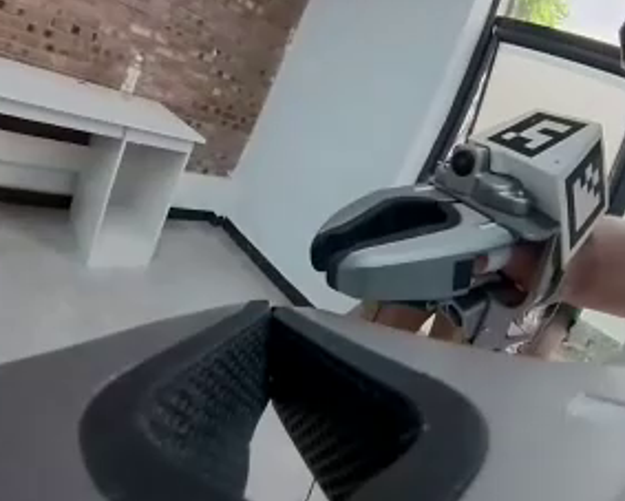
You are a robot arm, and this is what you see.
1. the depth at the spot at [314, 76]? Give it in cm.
The camera is 193.7 cm from the spot at [314, 76].
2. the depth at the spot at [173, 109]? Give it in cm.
The camera is 177.3 cm from the spot at [173, 109].
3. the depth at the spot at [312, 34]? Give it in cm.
The camera is 190.6 cm from the spot at [312, 34].
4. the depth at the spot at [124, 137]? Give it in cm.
The camera is 116.8 cm from the spot at [124, 137].
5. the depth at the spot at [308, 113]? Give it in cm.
The camera is 199.6 cm from the spot at [308, 113].
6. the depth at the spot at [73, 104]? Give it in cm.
The camera is 98.8 cm from the spot at [73, 104].
